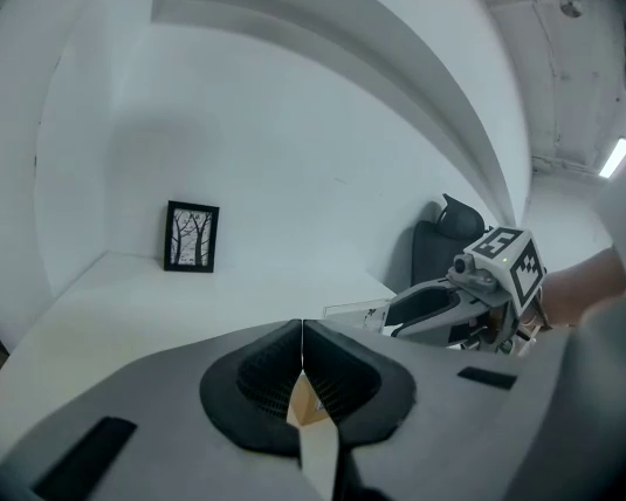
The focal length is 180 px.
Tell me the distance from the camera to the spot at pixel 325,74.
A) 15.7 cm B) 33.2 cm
B)

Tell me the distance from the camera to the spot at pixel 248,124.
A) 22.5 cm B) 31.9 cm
B)

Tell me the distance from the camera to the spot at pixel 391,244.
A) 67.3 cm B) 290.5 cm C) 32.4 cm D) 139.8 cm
A)

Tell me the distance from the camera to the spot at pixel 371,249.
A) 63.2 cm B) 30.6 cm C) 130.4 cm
A)

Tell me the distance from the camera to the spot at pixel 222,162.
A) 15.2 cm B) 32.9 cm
B)

